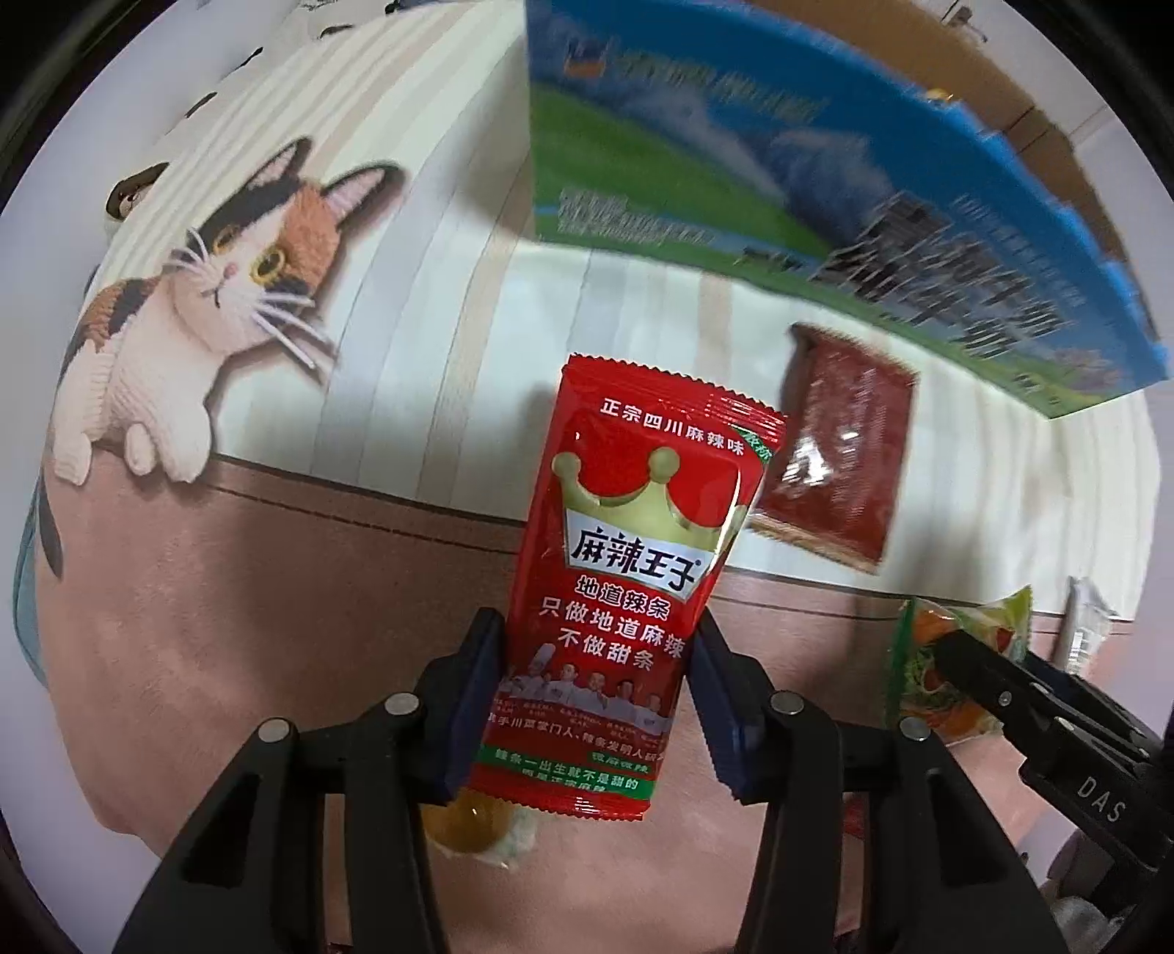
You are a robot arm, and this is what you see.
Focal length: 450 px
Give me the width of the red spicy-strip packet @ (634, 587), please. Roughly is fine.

About 5cm.

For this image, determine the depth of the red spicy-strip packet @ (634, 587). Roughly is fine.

About 10cm.

